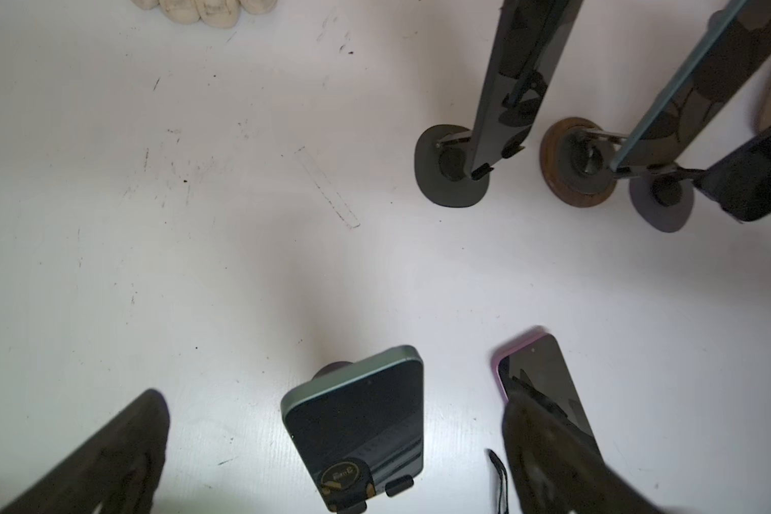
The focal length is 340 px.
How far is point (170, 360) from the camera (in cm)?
28.4
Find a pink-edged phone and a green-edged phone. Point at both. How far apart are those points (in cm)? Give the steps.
Pink-edged phone: pixel (541, 373), depth ≈ 32.1 cm
Green-edged phone: pixel (355, 427), depth ≈ 17.2 cm
Offset across the image ≈ 18.9 cm
Depth offset = 32.1 - 17.2 = 14.9 cm
Total distance = √(offset across the image² + depth offset²) = √(18.9² + 14.9²) = 24.1 cm
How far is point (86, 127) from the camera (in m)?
0.300
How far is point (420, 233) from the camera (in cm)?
33.1
